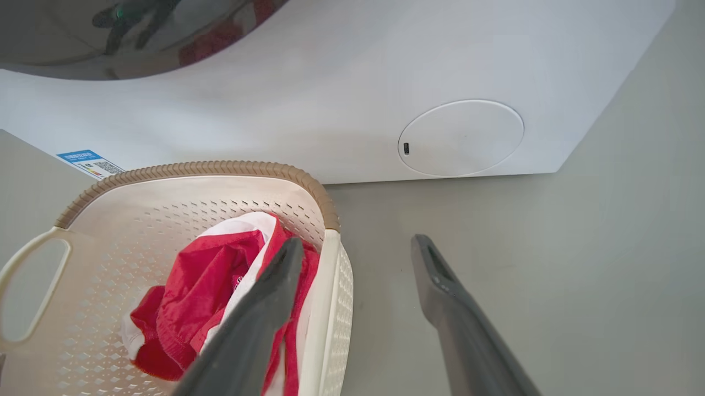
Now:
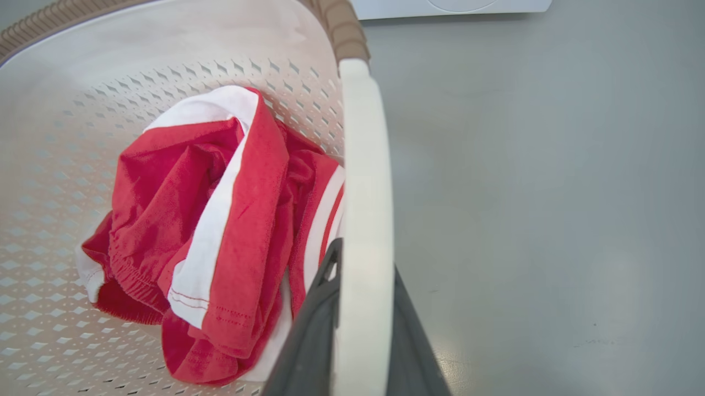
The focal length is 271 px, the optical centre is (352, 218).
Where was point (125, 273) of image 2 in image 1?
moved
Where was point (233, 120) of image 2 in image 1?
moved
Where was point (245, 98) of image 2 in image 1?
moved
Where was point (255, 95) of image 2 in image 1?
moved
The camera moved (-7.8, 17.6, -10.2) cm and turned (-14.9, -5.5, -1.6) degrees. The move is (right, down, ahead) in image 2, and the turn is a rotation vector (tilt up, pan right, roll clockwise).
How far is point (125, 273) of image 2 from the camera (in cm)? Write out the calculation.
In image 1: it moved, so can't triangulate
Depth: about 18.0 cm
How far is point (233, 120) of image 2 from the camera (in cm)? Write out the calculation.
In image 1: it moved, so can't triangulate
Depth: about 18.8 cm
